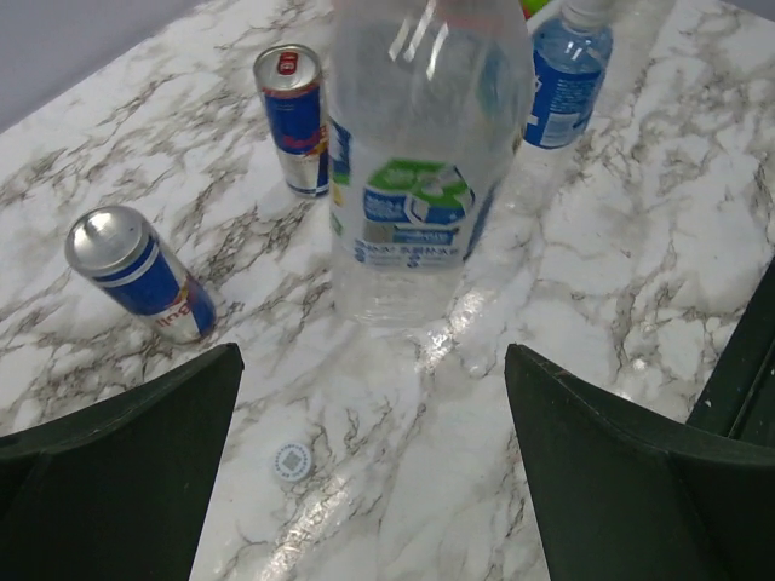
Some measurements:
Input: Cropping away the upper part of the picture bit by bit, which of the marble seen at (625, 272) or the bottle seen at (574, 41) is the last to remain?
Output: the marble
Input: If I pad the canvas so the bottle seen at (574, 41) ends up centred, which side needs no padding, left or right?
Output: left
